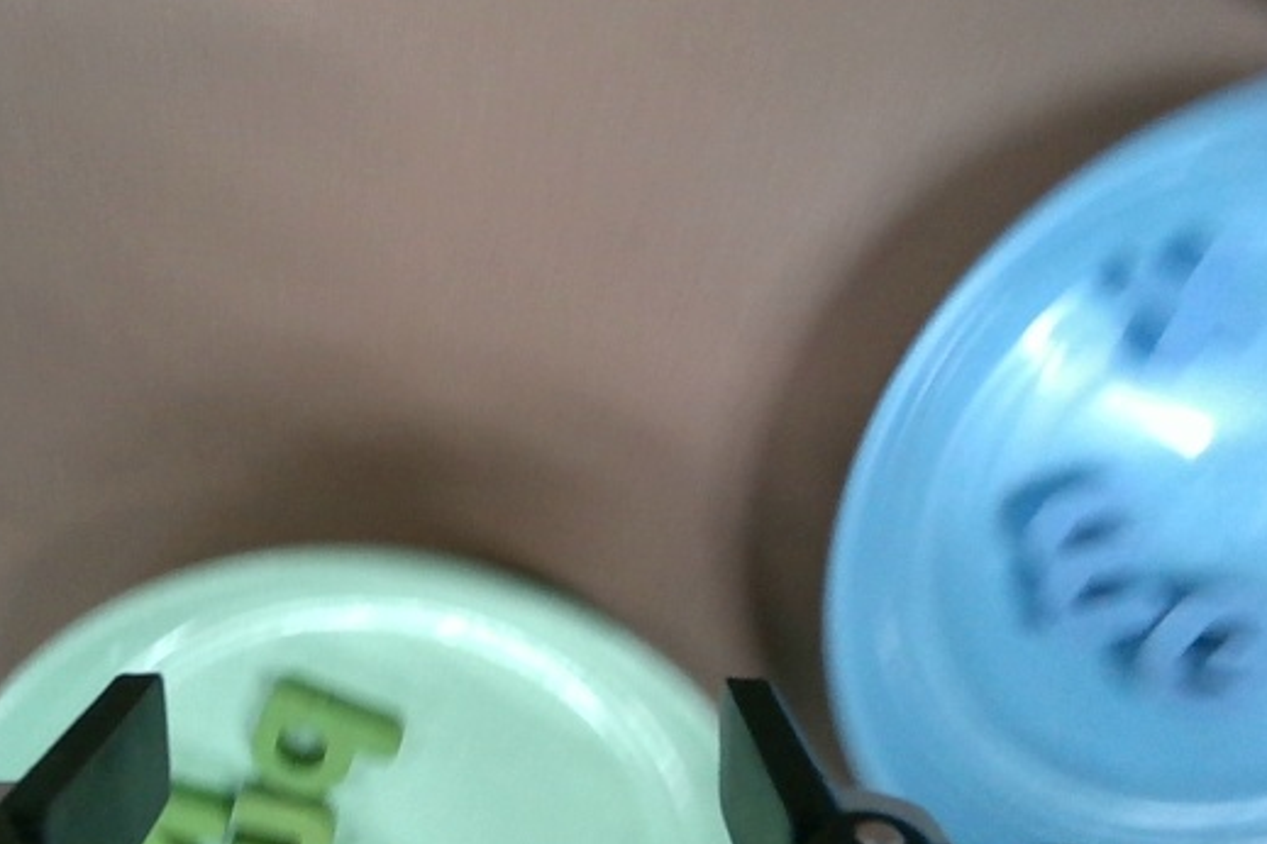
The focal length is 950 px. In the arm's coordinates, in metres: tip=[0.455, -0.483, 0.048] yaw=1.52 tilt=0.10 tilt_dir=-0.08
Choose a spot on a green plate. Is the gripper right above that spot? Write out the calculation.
Green plate: at (523, 681)
Going straight down, the gripper lands at: (456, 619)
Offset right in the image ~ 0.015 m
Offset up in the image ~ -0.017 m
Image right, in the arm's axes = (cos(yaw), sin(yaw)) = (cos(1.52), sin(1.52)) = (0.051, 0.999)
Image up, in the arm's axes = (-sin(yaw), cos(yaw)) = (-0.999, 0.051)
Move = offset right * image right + offset up * image up = 0.015 * (0.051, 0.999) + (-0.017) * (-0.999, 0.051) = (0.018, 0.014) m
New position = tip + move = (0.455, -0.483) + (0.018, 0.014) = (0.473, -0.469) m
Distance to move = sqrt(0.018**2 + 0.014**2) = 0.023 m
Lined up (within 0.02 m)? 0.023 >= 0.02, so no
